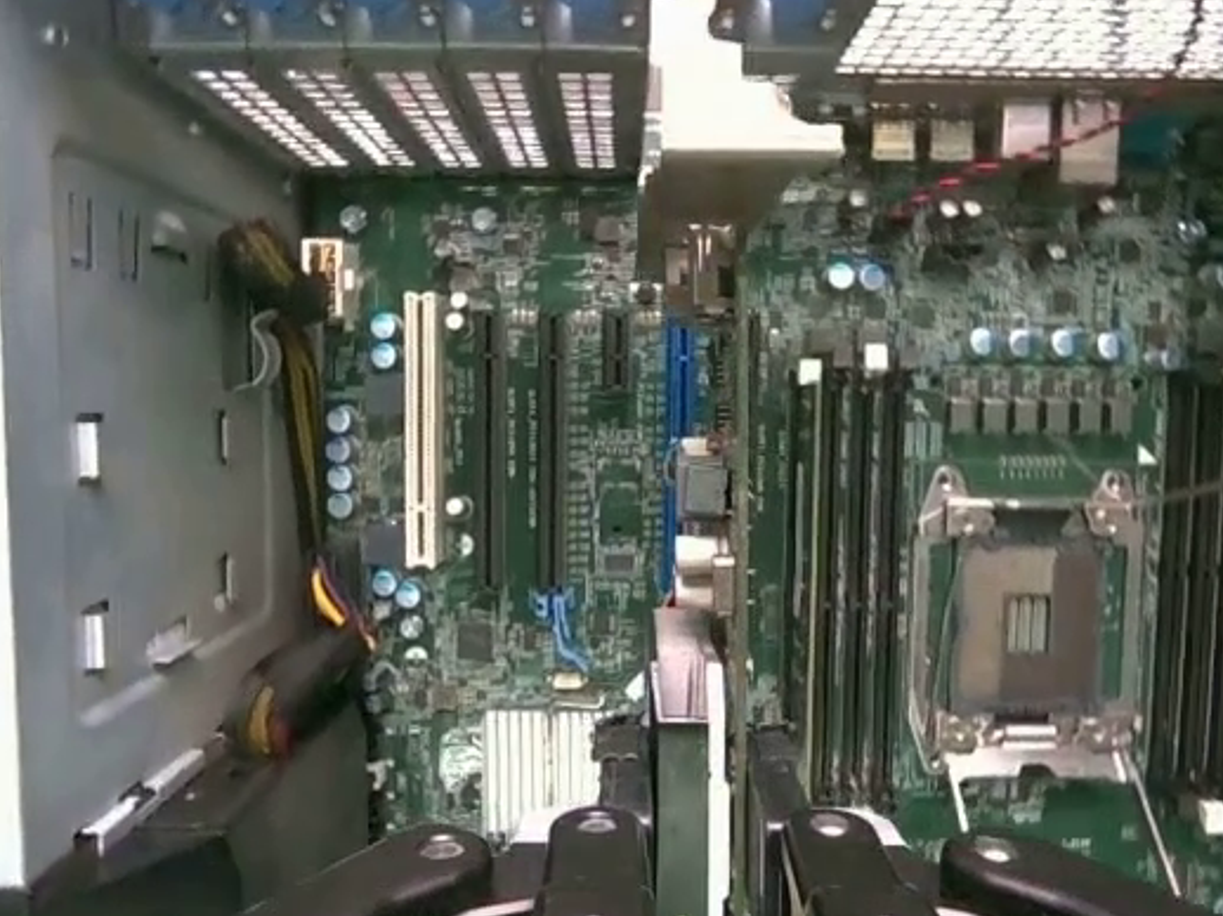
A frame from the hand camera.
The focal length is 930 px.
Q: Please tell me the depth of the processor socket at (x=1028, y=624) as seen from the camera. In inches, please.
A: 12.0 inches
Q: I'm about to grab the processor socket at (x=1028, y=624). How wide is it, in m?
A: 0.077 meters
